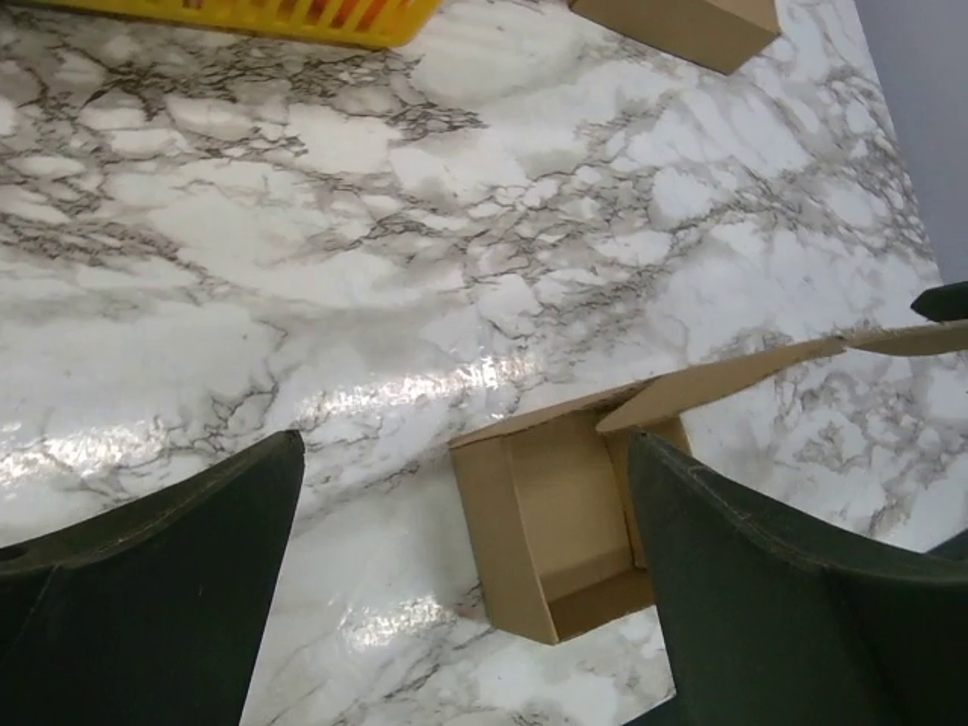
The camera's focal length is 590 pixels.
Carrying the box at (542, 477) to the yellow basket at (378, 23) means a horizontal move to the left in the frame.
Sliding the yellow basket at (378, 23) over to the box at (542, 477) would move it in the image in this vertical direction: down.
